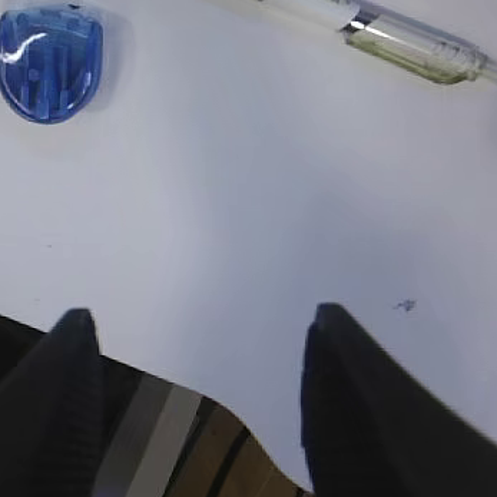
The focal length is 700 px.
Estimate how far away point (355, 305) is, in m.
0.289
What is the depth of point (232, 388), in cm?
30.1
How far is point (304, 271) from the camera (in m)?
0.286
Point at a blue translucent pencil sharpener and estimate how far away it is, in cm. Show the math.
Pixel: (49, 47)
Edge pixels: (48, 7), (48, 122)
Size in pixels = 122 - 7 = 115 px
Actual size ≈ 4.2 cm
Distance = focal length × actual size / size in pixels = 700 × 4.2 / 115 = 25.6 cm
